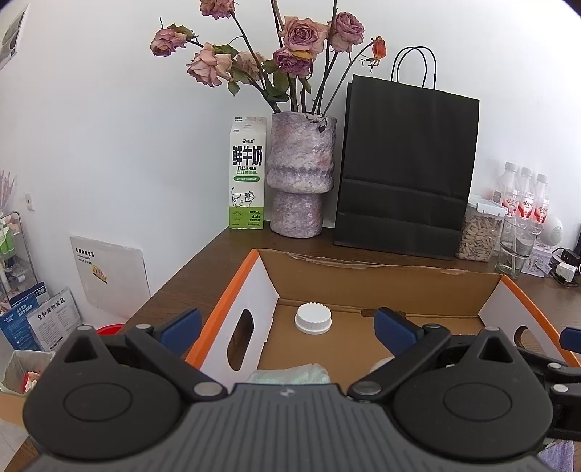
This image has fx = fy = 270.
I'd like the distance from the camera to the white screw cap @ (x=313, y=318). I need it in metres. around 0.286 m
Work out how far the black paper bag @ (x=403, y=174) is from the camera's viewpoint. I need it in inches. around 18.1 in
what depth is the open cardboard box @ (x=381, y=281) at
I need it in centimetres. around 30.6 cm
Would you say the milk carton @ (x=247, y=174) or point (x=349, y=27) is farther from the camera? the milk carton @ (x=247, y=174)
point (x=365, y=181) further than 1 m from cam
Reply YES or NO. NO
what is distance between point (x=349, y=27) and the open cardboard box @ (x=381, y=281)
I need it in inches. around 14.9 in
